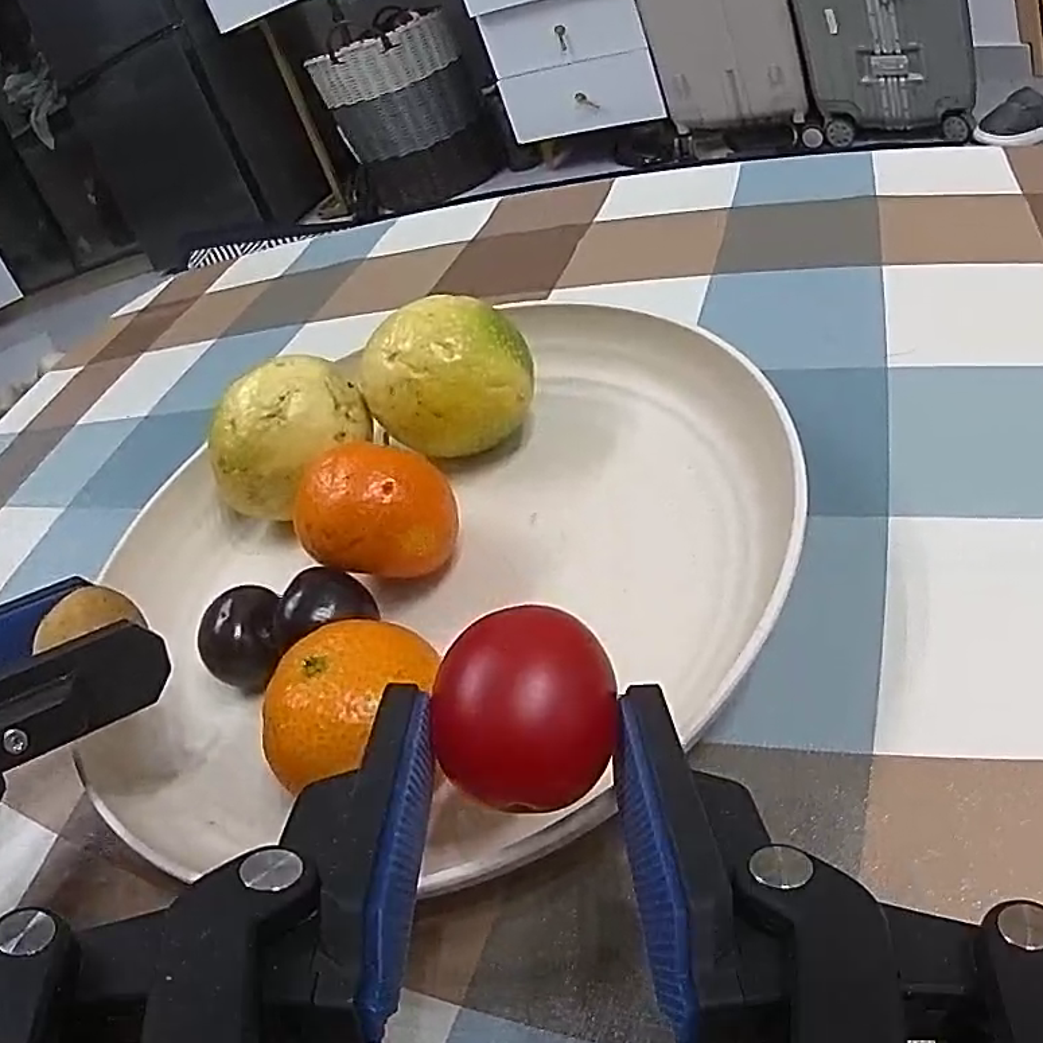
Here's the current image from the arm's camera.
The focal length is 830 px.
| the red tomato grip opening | 1 inch |
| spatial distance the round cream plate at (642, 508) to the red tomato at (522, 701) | 4 inches |
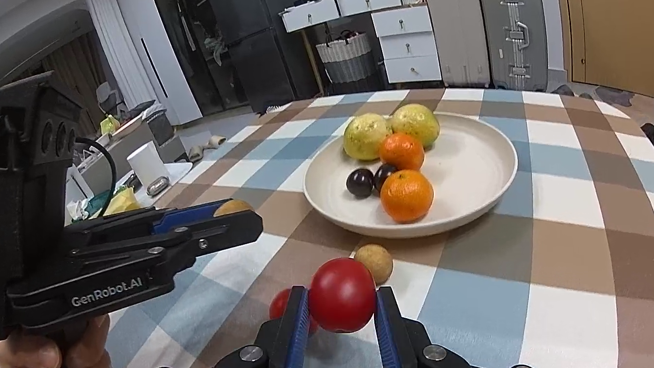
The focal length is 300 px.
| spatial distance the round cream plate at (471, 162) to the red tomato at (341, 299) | 9 inches |
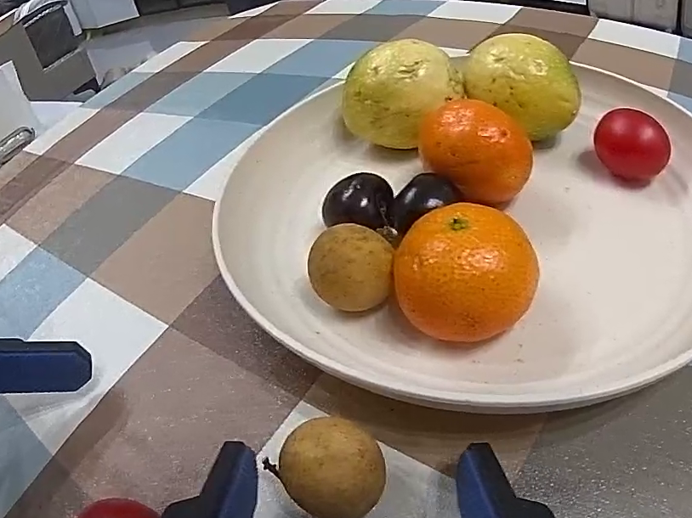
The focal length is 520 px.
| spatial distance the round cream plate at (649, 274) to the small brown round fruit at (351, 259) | 4 inches |
